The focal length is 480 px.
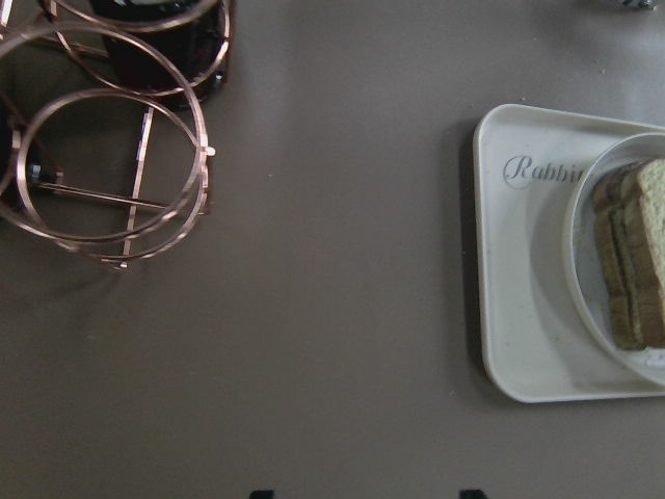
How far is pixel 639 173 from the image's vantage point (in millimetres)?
342

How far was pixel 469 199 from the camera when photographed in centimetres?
35.5

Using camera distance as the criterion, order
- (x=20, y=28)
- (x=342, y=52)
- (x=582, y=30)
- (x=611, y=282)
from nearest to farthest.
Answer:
(x=20, y=28), (x=342, y=52), (x=611, y=282), (x=582, y=30)

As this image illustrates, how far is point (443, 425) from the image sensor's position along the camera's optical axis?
0.328 m

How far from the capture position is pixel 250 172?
0.314m

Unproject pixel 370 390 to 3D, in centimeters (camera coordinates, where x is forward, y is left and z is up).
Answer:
(31.8, -2.5, -9.1)

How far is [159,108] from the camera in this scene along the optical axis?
28.2cm

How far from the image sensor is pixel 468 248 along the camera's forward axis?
0.350 metres

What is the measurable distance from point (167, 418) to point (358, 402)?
11.8cm

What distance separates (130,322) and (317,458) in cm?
14.2

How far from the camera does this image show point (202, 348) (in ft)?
0.962

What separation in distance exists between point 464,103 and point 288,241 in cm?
17.3

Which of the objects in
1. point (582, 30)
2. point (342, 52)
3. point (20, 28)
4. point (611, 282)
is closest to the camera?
point (20, 28)

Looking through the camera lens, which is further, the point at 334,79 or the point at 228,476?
the point at 334,79

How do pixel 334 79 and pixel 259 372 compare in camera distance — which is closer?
pixel 259 372

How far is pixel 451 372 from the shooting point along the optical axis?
0.335 meters

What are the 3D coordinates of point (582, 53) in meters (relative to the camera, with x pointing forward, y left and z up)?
(0.401, -0.207, 0.165)

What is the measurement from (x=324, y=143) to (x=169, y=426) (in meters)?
0.203

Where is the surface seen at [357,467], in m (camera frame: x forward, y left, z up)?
(0.311, -0.016, -0.138)

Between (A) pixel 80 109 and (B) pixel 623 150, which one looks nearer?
(A) pixel 80 109

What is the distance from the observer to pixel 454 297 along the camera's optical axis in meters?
0.342

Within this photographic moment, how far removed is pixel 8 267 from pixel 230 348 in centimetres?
13.2

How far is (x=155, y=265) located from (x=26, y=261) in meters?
0.069
